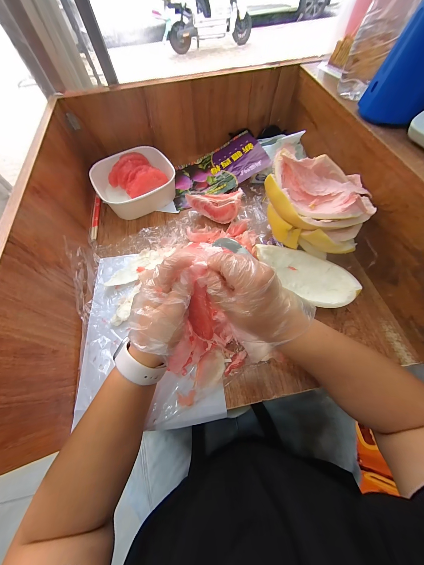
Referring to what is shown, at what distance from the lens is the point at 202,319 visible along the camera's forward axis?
0.236 m

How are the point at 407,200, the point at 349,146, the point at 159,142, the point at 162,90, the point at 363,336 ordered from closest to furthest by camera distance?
1. the point at 407,200
2. the point at 363,336
3. the point at 349,146
4. the point at 162,90
5. the point at 159,142

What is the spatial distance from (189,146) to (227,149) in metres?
0.103

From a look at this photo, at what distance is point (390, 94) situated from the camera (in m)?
0.277

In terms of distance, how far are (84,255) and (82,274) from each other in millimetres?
42

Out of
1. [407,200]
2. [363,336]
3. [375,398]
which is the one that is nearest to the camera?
[375,398]

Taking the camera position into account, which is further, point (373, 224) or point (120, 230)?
point (120, 230)

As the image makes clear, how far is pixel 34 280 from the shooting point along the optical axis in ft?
0.838

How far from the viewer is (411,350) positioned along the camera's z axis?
0.291 m

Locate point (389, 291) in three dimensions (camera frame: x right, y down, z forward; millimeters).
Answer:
(282, 14, 314)

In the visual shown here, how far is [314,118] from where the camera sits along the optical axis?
1.308ft

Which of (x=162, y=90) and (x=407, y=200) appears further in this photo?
(x=162, y=90)

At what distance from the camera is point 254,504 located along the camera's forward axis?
0.202 meters

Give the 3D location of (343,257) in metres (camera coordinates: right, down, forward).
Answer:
(0.245, -0.047, 0.368)

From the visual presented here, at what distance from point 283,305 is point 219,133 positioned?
502mm

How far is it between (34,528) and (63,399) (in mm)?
113

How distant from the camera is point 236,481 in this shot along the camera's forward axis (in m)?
0.224

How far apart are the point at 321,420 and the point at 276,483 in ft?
1.128

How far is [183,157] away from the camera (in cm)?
52.6

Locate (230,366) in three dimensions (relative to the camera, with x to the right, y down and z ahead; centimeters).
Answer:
(2.7, 12.3, 28.8)

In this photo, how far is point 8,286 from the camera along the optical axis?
0.220 m

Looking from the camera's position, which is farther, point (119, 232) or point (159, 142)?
point (159, 142)

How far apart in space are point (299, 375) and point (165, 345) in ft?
0.681
